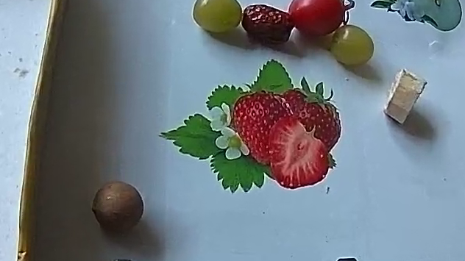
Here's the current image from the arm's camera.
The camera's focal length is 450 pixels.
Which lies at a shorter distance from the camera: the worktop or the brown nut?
brown nut
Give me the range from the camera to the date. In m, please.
0.240
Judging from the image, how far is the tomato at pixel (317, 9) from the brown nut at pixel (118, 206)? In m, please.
0.155
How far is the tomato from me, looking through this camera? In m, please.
0.246
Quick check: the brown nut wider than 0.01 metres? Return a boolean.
True
